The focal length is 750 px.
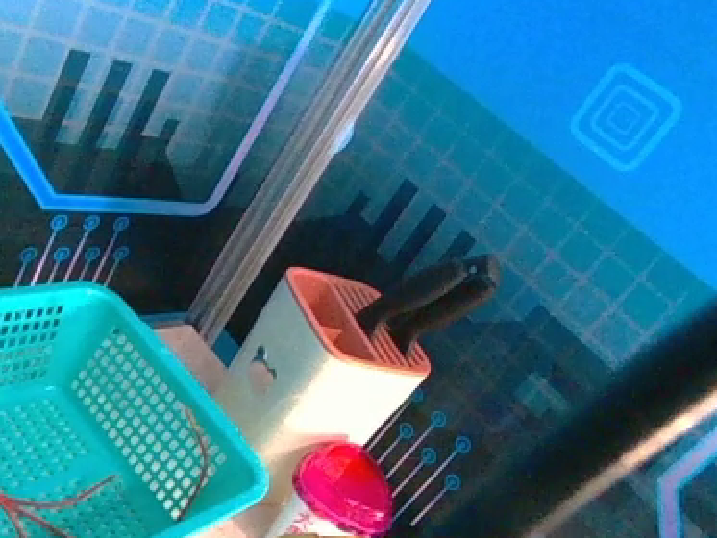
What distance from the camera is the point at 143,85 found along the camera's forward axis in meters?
0.654

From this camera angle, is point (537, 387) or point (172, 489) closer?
point (172, 489)

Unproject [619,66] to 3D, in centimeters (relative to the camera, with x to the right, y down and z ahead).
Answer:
(23.0, -17.8, 68.5)

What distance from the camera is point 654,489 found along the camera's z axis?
26.75 inches

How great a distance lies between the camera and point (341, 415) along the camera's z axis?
2.231 ft

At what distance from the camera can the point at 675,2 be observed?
0.657 m

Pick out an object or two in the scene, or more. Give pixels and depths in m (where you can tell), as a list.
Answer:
- teal basket (212,440): 0.622 m
- black cable (616,421)

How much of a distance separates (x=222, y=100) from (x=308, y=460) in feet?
1.165

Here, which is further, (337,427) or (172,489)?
(337,427)

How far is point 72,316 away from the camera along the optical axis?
66.3 centimetres

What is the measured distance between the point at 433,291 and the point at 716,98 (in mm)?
281

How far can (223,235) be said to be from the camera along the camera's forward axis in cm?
88.7

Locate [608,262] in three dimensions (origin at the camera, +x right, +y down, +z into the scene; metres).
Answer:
(0.226, -0.005, 0.697)

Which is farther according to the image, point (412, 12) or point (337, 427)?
point (412, 12)

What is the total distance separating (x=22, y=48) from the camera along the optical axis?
550 mm

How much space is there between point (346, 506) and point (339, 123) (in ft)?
1.356

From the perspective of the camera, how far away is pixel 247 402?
2.323ft

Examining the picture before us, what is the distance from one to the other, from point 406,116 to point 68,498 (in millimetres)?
501
